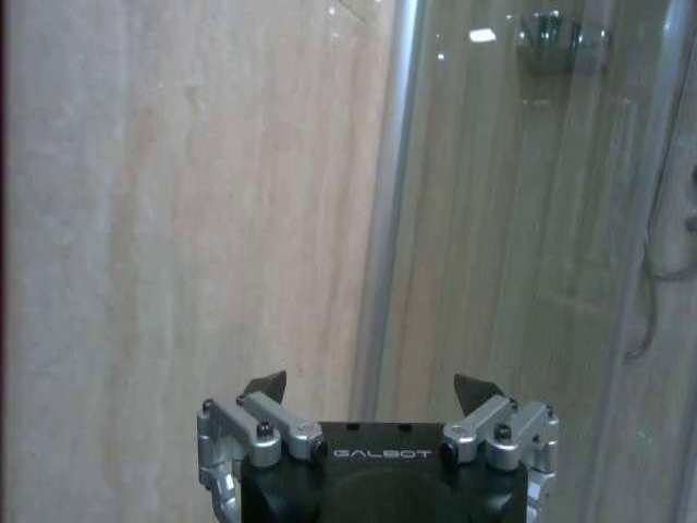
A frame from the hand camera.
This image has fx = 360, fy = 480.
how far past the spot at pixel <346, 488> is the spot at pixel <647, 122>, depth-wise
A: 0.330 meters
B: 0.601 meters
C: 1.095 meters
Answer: A: 0.330 meters
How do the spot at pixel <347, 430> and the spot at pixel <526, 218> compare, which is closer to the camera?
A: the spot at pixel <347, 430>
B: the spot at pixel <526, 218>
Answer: A: the spot at pixel <347, 430>
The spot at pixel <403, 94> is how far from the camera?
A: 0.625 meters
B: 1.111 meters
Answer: A: 0.625 meters
